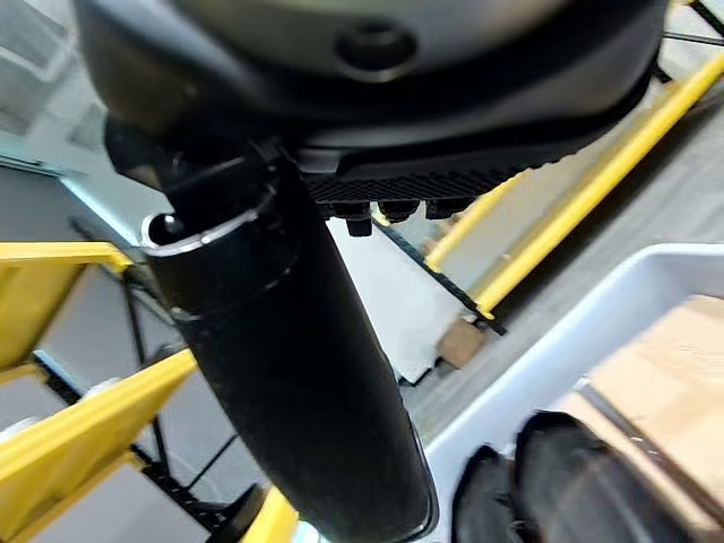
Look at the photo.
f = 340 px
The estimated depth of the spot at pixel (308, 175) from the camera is 64 mm.
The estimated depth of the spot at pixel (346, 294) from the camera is 68 mm.
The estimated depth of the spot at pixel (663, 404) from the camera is 368 mm.
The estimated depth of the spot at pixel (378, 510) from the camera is 83 mm.
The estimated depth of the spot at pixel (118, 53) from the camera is 47 mm.
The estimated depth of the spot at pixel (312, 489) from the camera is 77 mm.
